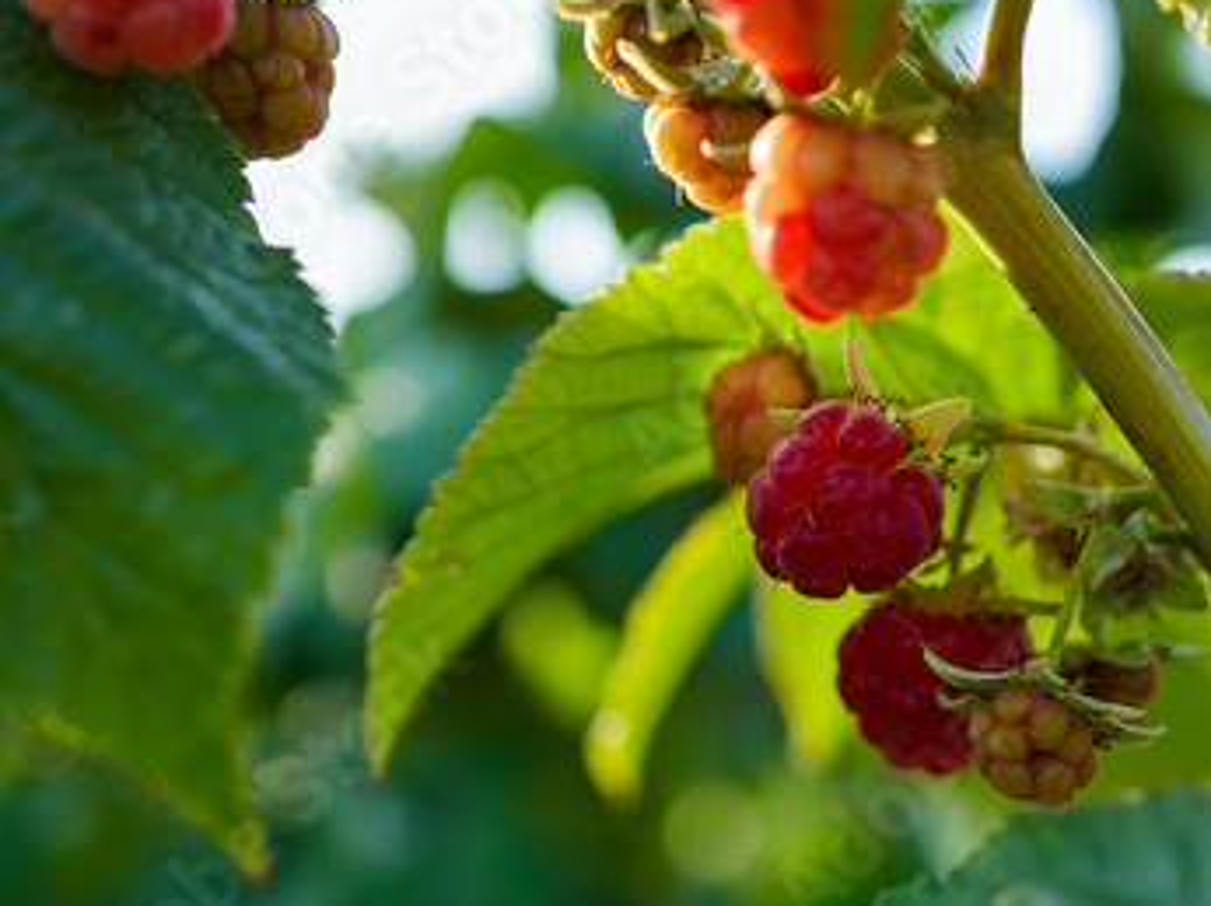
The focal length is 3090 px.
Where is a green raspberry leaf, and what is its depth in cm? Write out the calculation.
Pixel: (572, 453)
Opposite edges: (369, 746), (747, 250)
Span in pixels = √((747 − 369)² + (746 − 250)²) = 624 px
Real span ≈ 6.5 cm
Distance = focal length × real span ÷ span in pixels = 3090 × 6.5 ÷ 624 = 32.2 cm
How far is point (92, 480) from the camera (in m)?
0.227
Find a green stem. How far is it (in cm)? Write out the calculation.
Pixel: (1048, 439)
Opposite edges: (964, 421), (1149, 477)
Span in pixels = √((1149 − 964)² + (477 − 421)²) = 193 px
Real span ≈ 1.7 cm
Distance = focal length × real span ÷ span in pixels = 3090 × 1.7 ÷ 193 = 27.2 cm
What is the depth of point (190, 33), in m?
0.240
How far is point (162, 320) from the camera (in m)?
0.234
